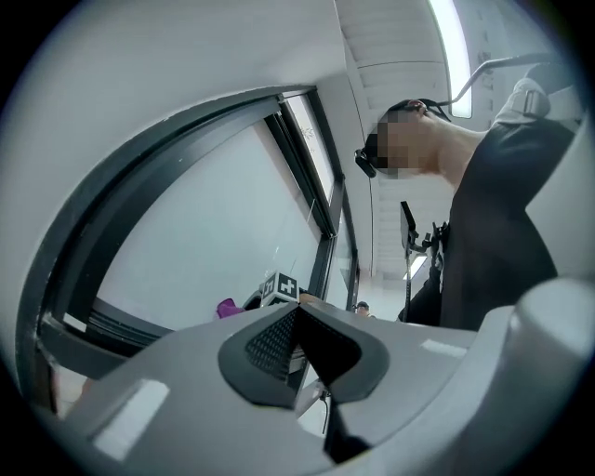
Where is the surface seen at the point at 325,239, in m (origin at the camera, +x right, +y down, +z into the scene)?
(0.213, 0.020, 1.011)

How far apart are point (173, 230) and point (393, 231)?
2707mm

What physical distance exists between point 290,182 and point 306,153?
0.158m

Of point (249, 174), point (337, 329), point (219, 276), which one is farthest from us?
point (249, 174)

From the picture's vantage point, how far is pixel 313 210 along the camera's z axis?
2.790 ft

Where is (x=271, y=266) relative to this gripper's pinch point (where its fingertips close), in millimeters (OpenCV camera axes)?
(-108, 67, 445)

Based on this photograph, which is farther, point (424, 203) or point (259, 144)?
point (424, 203)

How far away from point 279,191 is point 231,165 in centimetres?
25.4

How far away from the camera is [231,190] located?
38.1 centimetres

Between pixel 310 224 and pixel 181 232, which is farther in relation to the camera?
pixel 310 224

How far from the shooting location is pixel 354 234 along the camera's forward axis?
239.4 centimetres

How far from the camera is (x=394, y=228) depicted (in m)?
2.080

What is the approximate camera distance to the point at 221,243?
35.8 centimetres

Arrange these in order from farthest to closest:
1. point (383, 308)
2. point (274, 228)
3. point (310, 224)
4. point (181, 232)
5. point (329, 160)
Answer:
point (383, 308) → point (329, 160) → point (310, 224) → point (274, 228) → point (181, 232)

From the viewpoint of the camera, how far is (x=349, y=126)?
1.209 meters

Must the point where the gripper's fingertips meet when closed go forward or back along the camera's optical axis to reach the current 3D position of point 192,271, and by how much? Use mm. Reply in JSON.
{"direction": "forward", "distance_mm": 169}

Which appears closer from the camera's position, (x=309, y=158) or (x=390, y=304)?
(x=309, y=158)

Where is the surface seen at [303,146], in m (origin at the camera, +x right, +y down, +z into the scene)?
(0.031, -0.413, 0.576)

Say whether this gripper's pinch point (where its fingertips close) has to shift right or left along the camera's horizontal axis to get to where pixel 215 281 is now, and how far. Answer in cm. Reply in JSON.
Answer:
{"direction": "left", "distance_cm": 22.3}

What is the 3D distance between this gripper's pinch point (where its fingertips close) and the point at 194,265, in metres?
0.303

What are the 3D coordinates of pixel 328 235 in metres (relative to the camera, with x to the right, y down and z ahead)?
(0.231, -0.007, 0.997)

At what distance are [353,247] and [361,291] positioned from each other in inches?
49.40

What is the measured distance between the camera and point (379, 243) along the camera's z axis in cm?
243.8

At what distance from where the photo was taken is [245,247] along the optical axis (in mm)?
438

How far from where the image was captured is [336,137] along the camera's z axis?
132.9 cm

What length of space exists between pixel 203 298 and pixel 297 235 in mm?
518

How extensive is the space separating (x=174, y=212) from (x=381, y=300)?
3759 mm
